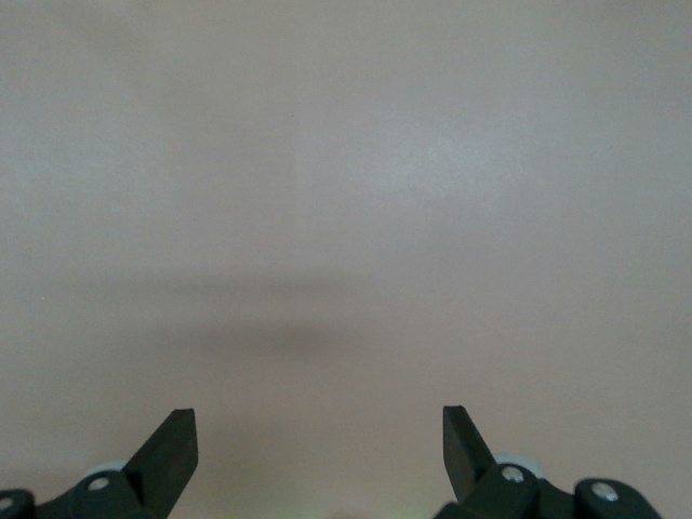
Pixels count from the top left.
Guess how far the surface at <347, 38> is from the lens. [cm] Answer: It's about 60.2 centimetres away.
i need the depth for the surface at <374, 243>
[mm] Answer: Roughly 635 millimetres from the viewpoint.
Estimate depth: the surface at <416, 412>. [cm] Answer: Maybe 66.1 centimetres.
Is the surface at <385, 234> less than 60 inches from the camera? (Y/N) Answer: Y
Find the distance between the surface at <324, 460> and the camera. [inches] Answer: Somewhere near 26.7 inches.
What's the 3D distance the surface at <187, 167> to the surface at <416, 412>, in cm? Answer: About 52.1 centimetres apart.
